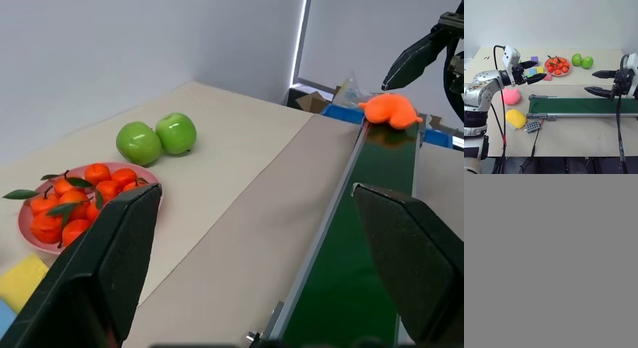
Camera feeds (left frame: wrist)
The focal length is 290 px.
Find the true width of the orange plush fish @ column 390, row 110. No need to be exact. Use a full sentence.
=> The true width of the orange plush fish @ column 390, row 110 is 8 cm.
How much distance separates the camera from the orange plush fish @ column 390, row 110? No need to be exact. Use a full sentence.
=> From the viewpoint of this photo, the orange plush fish @ column 390, row 110 is 52 cm away.
